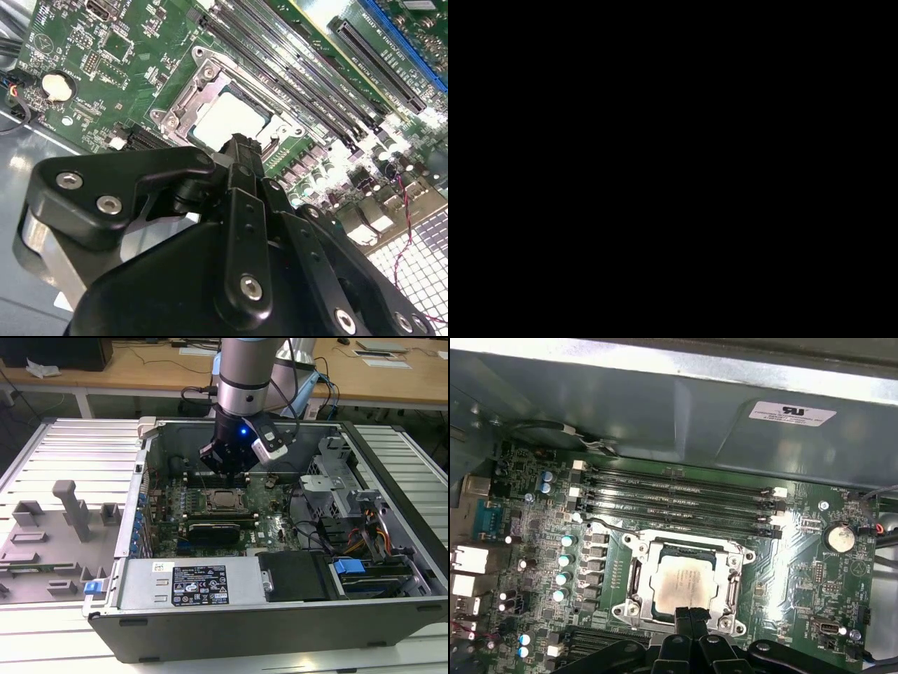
Which of the cpu cover located at 681,545 and the surface at 850,347 is at the greater distance from the camera?
1. the cpu cover located at 681,545
2. the surface at 850,347
1
Which of the surface at 815,553 and the surface at 525,407 is at the greater distance from the camera?
1. the surface at 525,407
2. the surface at 815,553
2
Which of the surface at 561,395 and the surface at 553,660 is at the greater distance from the camera?
1. the surface at 561,395
2. the surface at 553,660
2
What's the straight distance from the cpu cover located at 681,545 over to the surface at 698,462?
1. 135 millimeters
2. 63 millimeters
3. 30 millimeters
2
I need the actual distance from the surface at 553,660 to the surface at 815,553, not the on-screen one.
1. 212 millimeters
2. 119 millimeters
3. 379 millimeters
4. 66 millimeters
1
